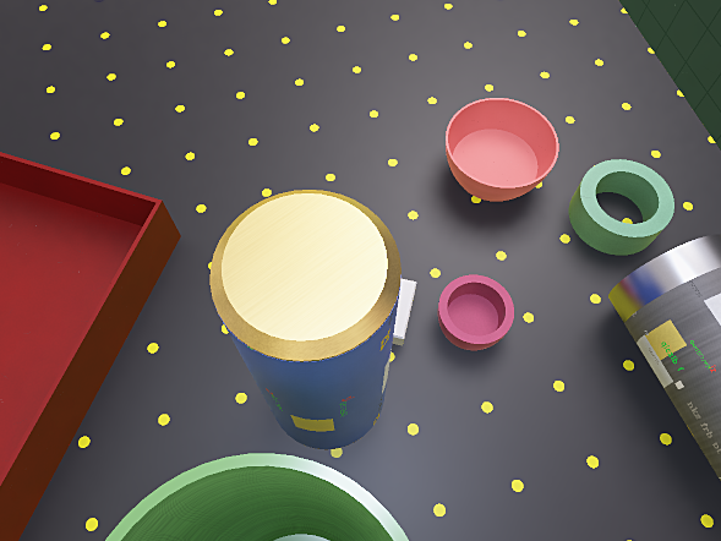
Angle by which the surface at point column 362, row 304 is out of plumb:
90°
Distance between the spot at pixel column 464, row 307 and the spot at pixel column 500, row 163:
0.090 metres
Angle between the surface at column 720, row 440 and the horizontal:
75°
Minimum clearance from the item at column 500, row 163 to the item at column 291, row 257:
0.101 metres
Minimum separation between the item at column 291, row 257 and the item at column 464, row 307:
0.035 metres
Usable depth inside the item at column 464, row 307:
0.011 metres
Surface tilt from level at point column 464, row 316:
0°
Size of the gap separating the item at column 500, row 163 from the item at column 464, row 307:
0.047 metres
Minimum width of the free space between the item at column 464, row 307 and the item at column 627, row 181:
0.060 metres
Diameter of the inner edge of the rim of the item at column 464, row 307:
0.028 metres
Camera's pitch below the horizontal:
63°
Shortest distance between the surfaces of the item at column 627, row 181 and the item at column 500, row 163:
0.017 metres
